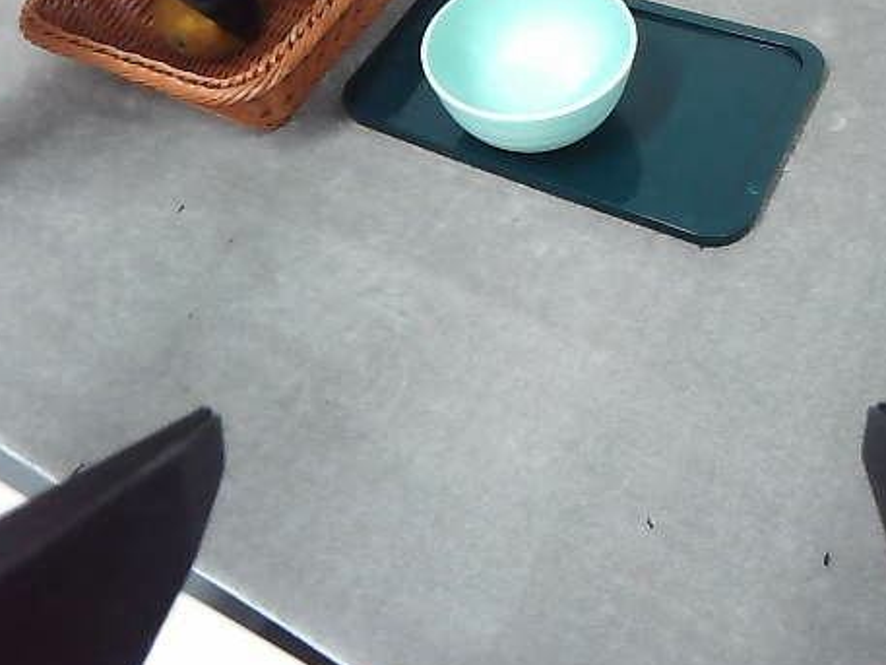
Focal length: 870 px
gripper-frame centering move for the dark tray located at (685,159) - 8.0 centimeters right, 7.3 centimeters down
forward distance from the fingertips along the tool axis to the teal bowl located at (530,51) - 43.1 centimeters
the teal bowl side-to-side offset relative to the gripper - 0.8 centimeters left
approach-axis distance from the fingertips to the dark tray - 37.1 centimeters
